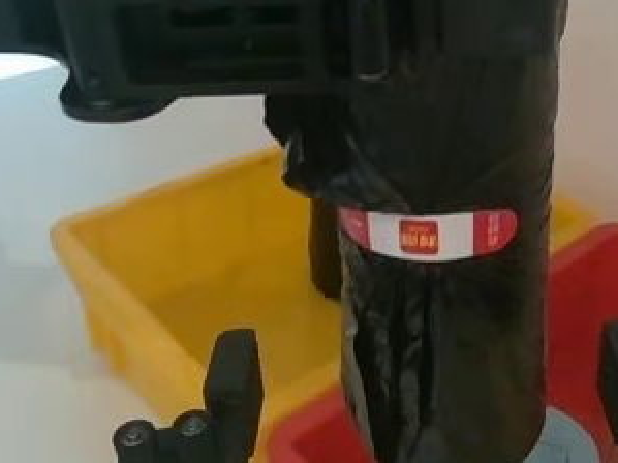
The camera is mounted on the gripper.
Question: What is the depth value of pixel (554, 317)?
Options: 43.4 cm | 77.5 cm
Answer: 43.4 cm

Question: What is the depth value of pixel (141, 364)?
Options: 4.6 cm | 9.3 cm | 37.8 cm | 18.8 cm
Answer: 37.8 cm

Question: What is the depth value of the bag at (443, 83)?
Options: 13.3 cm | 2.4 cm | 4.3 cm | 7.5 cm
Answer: 13.3 cm

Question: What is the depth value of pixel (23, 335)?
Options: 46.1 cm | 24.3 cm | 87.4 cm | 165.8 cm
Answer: 46.1 cm

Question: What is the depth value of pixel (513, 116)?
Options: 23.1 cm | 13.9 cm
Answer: 13.9 cm

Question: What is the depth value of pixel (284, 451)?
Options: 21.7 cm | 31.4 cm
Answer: 31.4 cm

